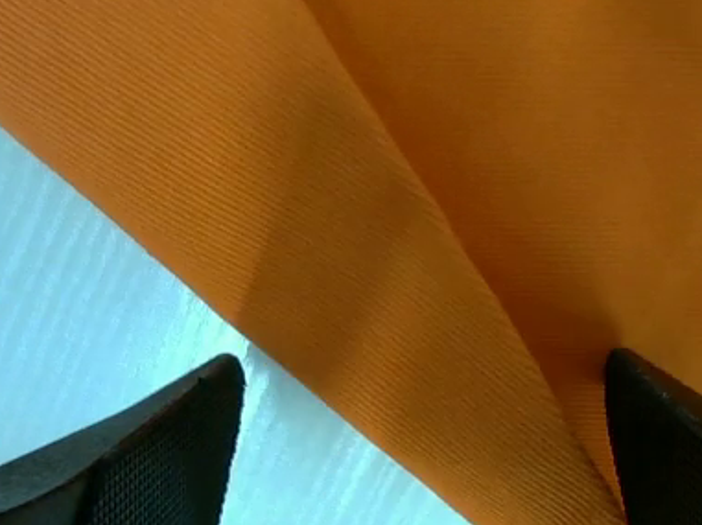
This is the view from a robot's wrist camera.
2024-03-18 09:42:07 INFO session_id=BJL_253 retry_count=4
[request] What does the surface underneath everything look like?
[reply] Pale, bluish-white with faint streaks
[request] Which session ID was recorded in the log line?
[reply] The session ID recorded was BJL_253.
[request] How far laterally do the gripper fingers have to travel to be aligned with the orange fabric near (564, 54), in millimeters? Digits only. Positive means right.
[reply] 28
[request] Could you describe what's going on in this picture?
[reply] A close-up view shows a piece of orange, finely ribbed cloth with a fold running diagonally across it. It lies over a pale, bluish surface with faint streaks. Two dark gripper fingers reach in from the lower left and lower right edges.
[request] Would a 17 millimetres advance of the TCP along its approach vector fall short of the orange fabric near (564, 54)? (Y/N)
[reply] Y
